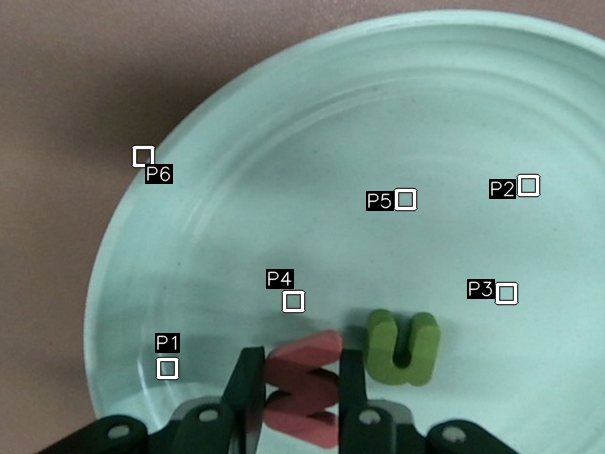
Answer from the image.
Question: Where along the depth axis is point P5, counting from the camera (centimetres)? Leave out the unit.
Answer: 15.0

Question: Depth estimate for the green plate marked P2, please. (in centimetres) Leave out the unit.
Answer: 14.8

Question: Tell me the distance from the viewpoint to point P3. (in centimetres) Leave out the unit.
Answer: 16.1

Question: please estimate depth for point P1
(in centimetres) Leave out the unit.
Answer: 16.3

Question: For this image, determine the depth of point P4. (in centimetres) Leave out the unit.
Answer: 16.2

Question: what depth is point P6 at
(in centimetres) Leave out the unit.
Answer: 15.1

